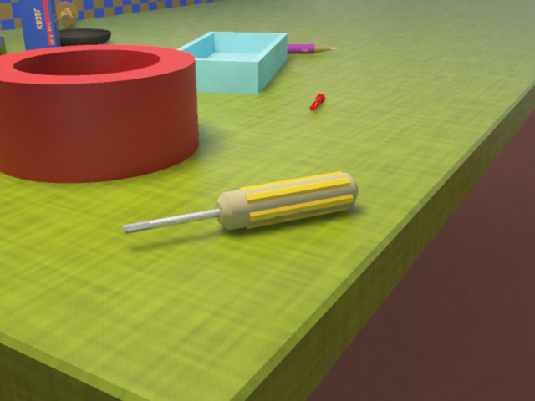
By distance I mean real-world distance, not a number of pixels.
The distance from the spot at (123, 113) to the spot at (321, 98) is 7.2 in.
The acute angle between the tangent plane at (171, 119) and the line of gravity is 0°.
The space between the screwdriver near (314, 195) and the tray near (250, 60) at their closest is 8.3 in.
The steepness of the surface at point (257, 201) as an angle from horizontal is 68°.
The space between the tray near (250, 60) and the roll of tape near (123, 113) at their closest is 3.4 in.
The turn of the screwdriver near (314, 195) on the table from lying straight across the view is 24°.
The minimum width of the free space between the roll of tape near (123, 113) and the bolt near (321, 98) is 3.5 in.
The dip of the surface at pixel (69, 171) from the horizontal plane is 90°.
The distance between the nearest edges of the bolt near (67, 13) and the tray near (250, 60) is 10.1 in.
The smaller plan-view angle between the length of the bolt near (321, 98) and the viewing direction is 15°.
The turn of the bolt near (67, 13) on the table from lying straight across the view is 73°.
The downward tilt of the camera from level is 23°.
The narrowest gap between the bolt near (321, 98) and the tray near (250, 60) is 1.9 in.
